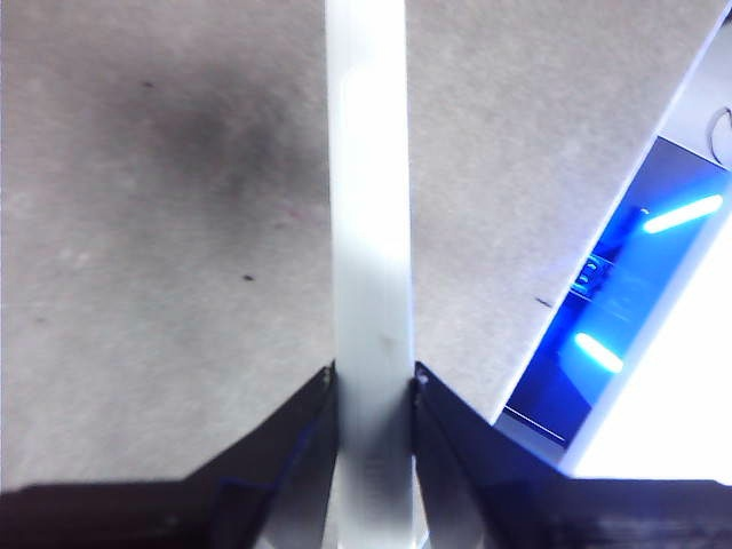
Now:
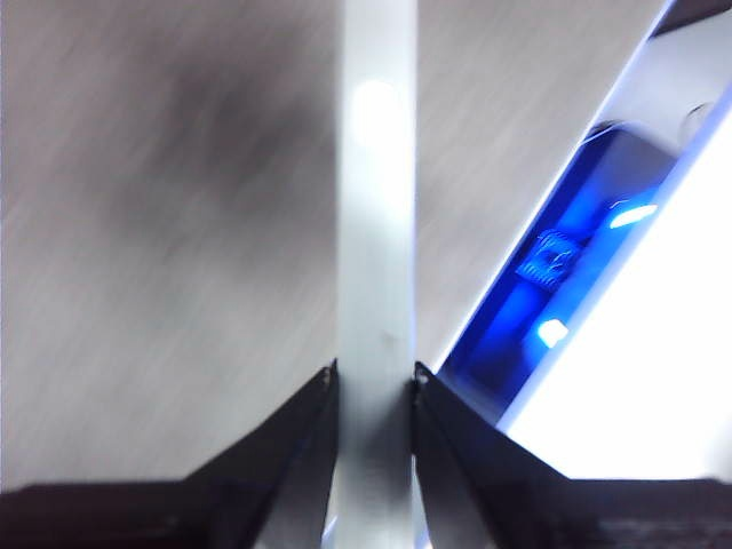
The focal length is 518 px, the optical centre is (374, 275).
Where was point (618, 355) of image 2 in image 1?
[703, 355]
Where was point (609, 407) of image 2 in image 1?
[697, 409]
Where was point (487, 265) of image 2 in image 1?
[564, 272]
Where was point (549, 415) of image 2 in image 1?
[637, 420]
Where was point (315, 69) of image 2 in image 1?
hidden
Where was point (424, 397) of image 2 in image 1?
on the gripper
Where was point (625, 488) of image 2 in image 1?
on the gripper
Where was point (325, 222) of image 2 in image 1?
hidden
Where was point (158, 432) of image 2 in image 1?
hidden
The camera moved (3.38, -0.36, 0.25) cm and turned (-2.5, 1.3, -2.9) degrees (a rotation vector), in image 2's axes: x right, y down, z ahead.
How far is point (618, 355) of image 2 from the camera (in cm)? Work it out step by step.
Same point in image 1: (703, 355)
Lens distortion: small
With the camera's turn undone = (703, 355) rotated by (2.5, -1.3, 2.9) degrees = (681, 347)
Disparity in x = 681 - 618 = 63 px
Pixels from centre = 681 - 374 = 307 px
Depth = (focal length · move right - pixels from centre · move ahead) / disparity = (518 · 3.38 - 307 · 0.25) / 63 = (1750.84 - 76.75) / 63 = 1674.09 / 63 = 26.6 cm
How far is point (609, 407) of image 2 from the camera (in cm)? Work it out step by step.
Same point in image 1: (697, 409)
Lens distortion: small
With the camera's turn undone = (697, 409) rotated by (2.5, -1.3, 2.9) degrees = (671, 399)
Disparity in x = 671 - 609 = 62 px
Pixels from centre = 671 - 374 = 297 px
Depth = (focal length · move right - pixels from centre · move ahead) / disparity = (518 · 3.38 - 297 · 0.25) / 62 = (1750.84 - 74.25) / 62 = 1676.59 / 62 = 27.0 cm
